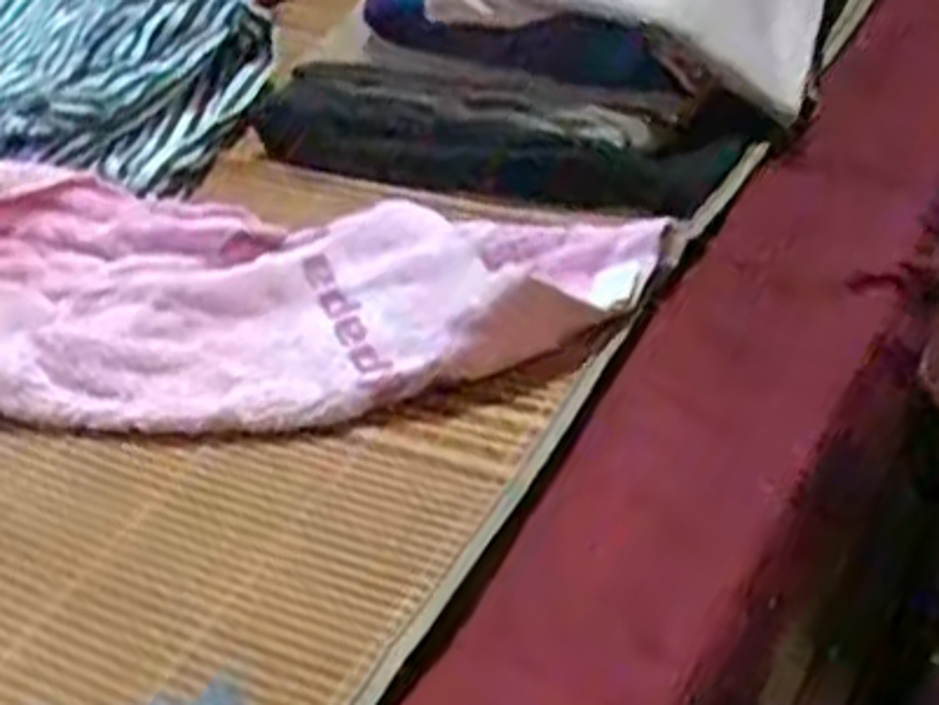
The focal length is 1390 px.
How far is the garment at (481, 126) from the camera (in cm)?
79.5
